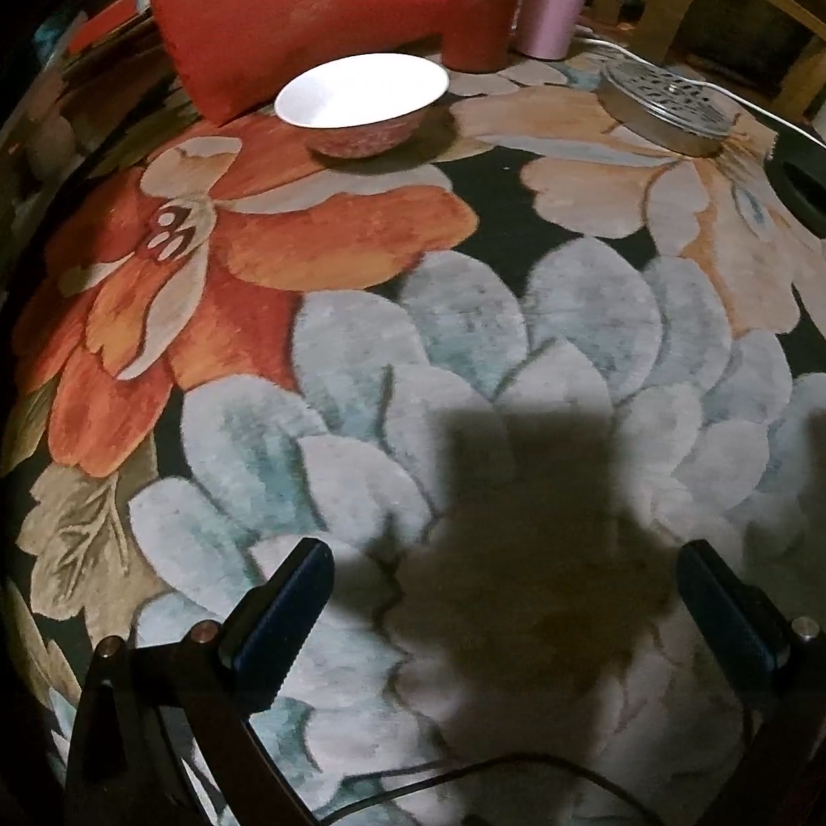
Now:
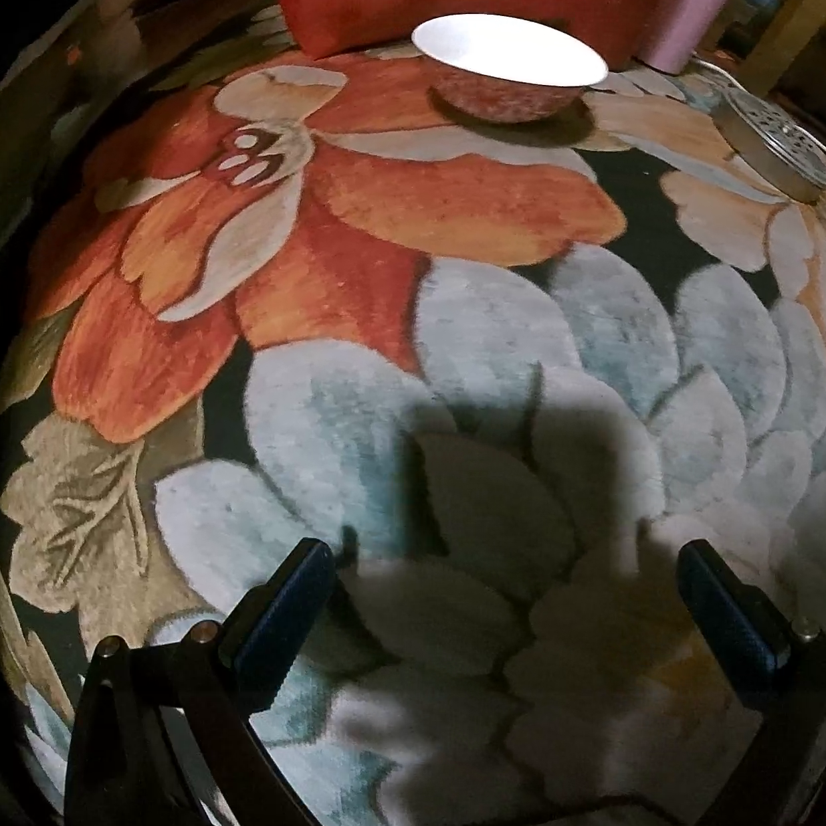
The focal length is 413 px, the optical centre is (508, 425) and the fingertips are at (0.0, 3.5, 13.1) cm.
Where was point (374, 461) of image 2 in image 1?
[268, 462]
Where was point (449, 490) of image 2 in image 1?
[323, 478]
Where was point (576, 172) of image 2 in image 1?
[432, 186]
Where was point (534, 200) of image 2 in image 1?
[389, 224]
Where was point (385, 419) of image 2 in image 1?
[273, 429]
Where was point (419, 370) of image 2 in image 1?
[297, 387]
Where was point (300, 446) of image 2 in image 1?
[220, 458]
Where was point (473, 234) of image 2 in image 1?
[336, 266]
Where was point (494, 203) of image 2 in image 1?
[354, 235]
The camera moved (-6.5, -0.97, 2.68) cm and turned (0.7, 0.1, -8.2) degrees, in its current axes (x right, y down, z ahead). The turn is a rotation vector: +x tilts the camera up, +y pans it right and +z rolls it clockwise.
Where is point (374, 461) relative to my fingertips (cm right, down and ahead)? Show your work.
In image 1: (268, 462)
Lens distortion: too large to triangulate
Depth ≈ 14.1 cm
Right of the camera ≈ -4.8 cm
Down from the camera ≈ 1.3 cm
Offset = (right, down, depth) - fingertips = (-4.8, 1.3, 14.1) - (0.0, 3.5, 13.1) = (-4.8, -2.2, 1.0) cm
Between the fingers? no
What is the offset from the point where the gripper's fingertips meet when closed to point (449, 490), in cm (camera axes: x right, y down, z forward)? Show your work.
In image 1: (323, 478)
Lens distortion: too large to triangulate
Depth ≈ 14.4 cm
Right of the camera = (x - centre x) · depth / focal length = (449 - 508) · 14.4 / 413 = -2.1 cm
Down from the camera = (y - centre y) · depth / focal length = (490 - 425) · 14.4 / 413 = 2.3 cm
Offset = (right, down, depth) - fingertips = (-2.1, 2.3, 14.4) - (0.0, 3.5, 13.1) = (-2.1, -1.2, 1.3) cm
Between the fingers? no
